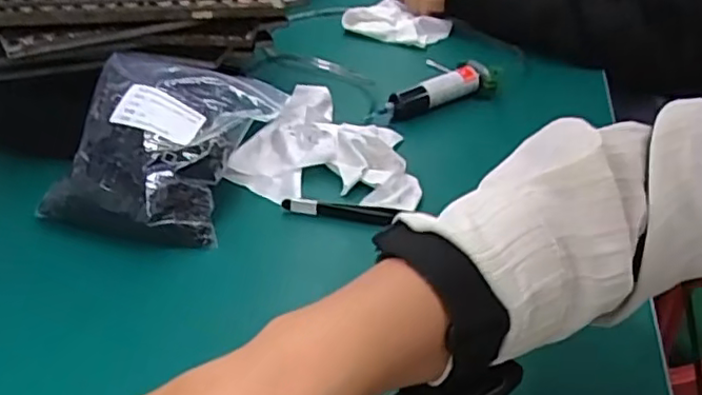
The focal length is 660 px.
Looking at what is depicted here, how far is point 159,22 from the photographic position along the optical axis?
531mm

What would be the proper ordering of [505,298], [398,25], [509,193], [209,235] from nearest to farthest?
[505,298], [509,193], [209,235], [398,25]

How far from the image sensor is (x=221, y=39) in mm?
536

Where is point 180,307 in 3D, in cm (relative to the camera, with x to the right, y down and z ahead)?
(-11.8, 7.6, 46.5)

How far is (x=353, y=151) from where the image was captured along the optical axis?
51.9cm

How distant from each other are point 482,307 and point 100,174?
0.308 meters

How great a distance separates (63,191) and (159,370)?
0.464 ft

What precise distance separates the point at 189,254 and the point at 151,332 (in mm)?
60

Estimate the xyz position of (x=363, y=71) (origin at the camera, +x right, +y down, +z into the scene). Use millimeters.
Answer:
(15, -148, 769)

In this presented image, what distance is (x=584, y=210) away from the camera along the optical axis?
10.61 inches

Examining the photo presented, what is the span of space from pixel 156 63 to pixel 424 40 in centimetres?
32.2

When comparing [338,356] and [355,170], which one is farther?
[355,170]

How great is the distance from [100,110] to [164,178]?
86 mm

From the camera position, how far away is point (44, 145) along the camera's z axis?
573 mm

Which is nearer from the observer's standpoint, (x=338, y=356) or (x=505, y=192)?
(x=338, y=356)

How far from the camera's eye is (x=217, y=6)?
553mm

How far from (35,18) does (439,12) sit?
423 millimetres

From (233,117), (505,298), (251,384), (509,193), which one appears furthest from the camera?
(233,117)

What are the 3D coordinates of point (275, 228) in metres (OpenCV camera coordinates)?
(-0.055, 0.022, 0.483)

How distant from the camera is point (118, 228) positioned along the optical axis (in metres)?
0.461

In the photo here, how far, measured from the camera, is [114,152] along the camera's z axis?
0.460m

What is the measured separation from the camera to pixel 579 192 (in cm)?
27.2
